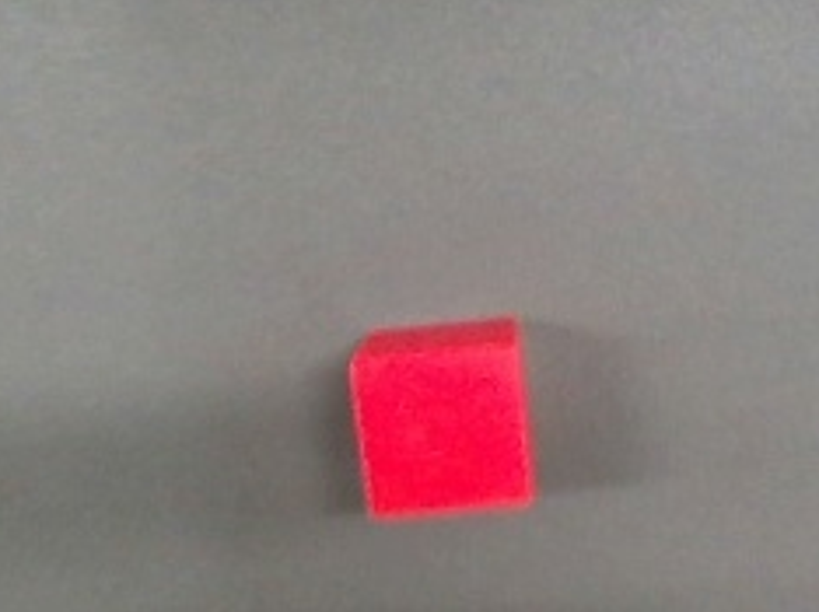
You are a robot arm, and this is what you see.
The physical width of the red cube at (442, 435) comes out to 4 centimetres.
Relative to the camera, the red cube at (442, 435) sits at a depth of 29 centimetres.
